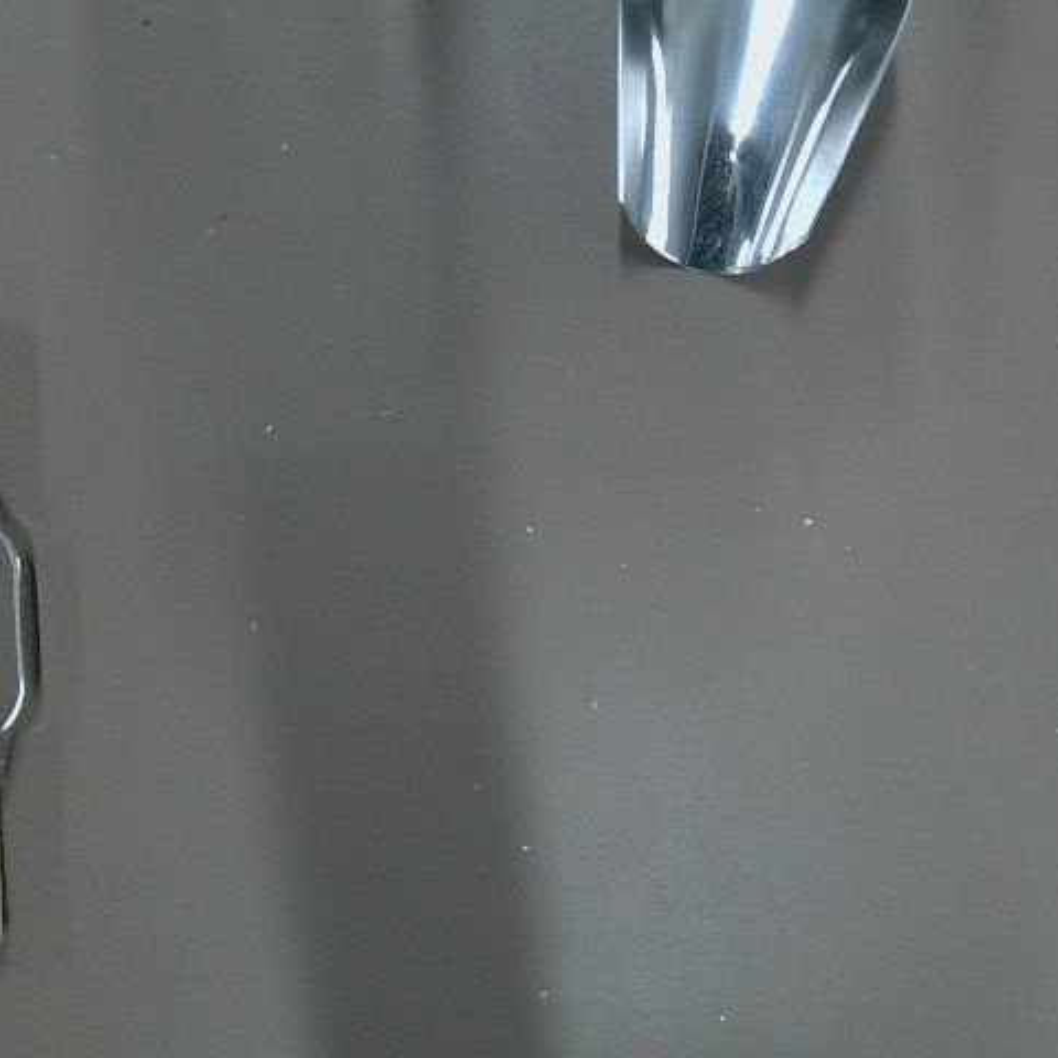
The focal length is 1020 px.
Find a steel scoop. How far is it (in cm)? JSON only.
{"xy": [743, 93], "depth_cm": 34.7}
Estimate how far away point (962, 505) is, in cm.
37.6
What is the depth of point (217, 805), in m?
0.382
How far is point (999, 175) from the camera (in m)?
0.371
